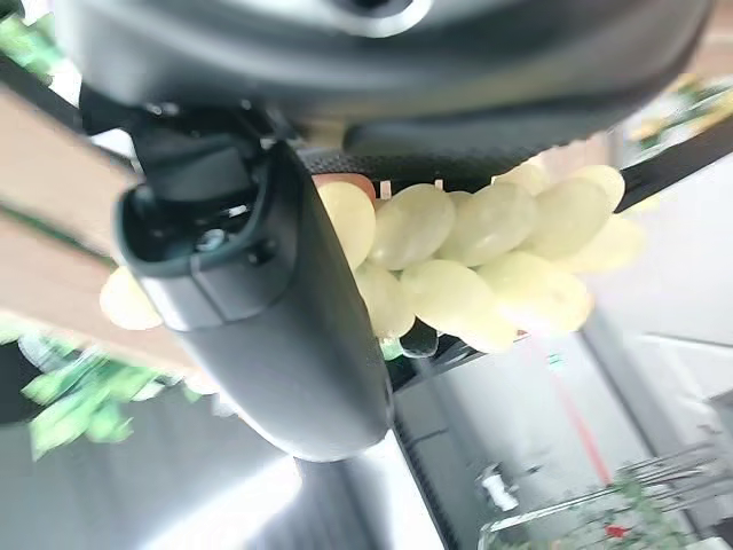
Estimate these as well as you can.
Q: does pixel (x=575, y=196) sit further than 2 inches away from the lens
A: yes
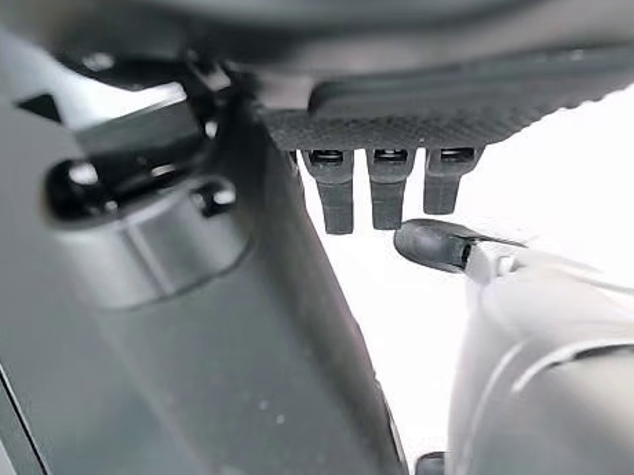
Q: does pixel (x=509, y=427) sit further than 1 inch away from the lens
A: yes
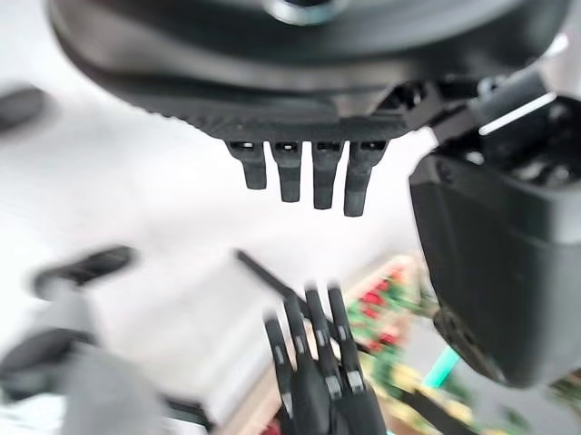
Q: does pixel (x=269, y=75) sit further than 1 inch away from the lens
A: yes
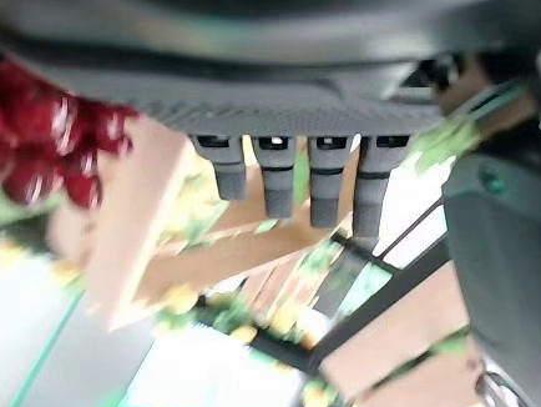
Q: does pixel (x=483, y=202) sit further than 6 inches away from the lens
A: no
